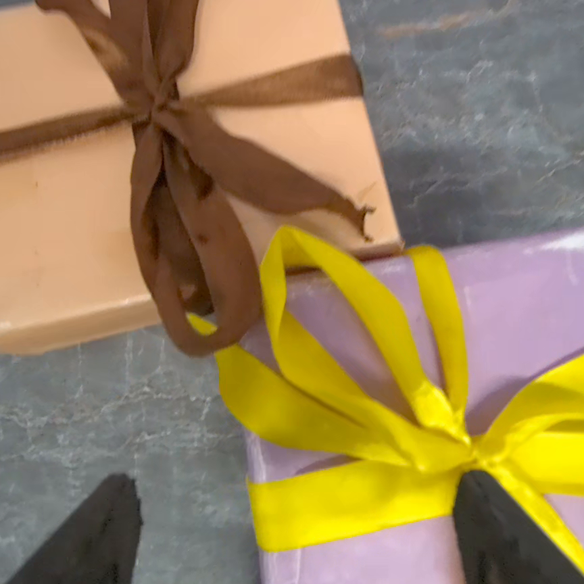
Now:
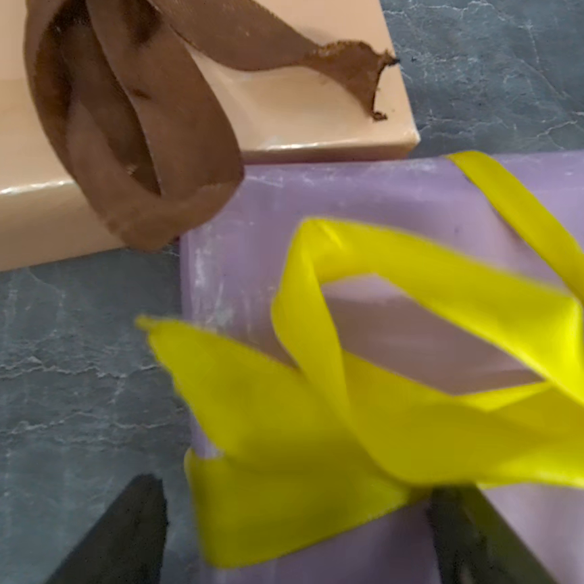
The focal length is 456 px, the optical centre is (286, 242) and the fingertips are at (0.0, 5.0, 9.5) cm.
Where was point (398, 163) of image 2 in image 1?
[380, 262]
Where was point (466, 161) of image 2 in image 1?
[424, 261]
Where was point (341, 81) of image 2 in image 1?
[340, 212]
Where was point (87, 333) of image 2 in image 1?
[181, 369]
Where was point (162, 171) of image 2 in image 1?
[215, 296]
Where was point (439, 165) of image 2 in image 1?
[407, 266]
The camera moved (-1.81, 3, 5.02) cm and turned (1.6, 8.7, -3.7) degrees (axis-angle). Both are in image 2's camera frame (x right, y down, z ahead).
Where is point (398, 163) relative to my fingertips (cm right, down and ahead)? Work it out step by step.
In image 1: (380, 262)
Lens distortion: small
Corrected for the turn = (380, 262) rotated by (-1.6, -8.7, 3.7) degrees = (308, 278)
Disparity in y = 278 − 163 = 115 px
Pixels from centre = 278 − 242 = 36 px
Depth = (focal length × move down − pixels from centre × move ahead) ÷ disparity = (456 × 3 − 36 × 5.02) ÷ 115 = (1368 − 180.72) ÷ 115 = 1187.28 ÷ 115 = 10.3 cm
Right of the camera = (x − centre x) × depth ÷ focal length = (398 − 286) × 10.3 ÷ 456 = 2.5 cm
Down from the camera = (y − centre y) × depth ÷ focal length = (163 − 242) × 10.3 ÷ 456 = -1.8 cm
From the fingertips = (right, down, depth) − fingertips = (2.5, -1.8, 10.3) − (0.0, 5.0, 9.5) = (2.5, -6.8, 0.8) cm
Between the fingers? no
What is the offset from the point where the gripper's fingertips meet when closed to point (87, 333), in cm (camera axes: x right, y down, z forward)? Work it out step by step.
In image 1: (181, 369)
Lens distortion: small, but non-square pixels can throw off triangulation
Depth by eye ≈ 16.0 cm
Right of the camera ≈ -7.0 cm
Down from the camera ≈ 3.0 cm
From the fingertips = (right, down, depth) − fingertips = (-7.0, 3.0, 16.0) − (0.0, 5.0, 9.5) = (-7.0, -2.0, 6.5) cm
Between the fingers? no
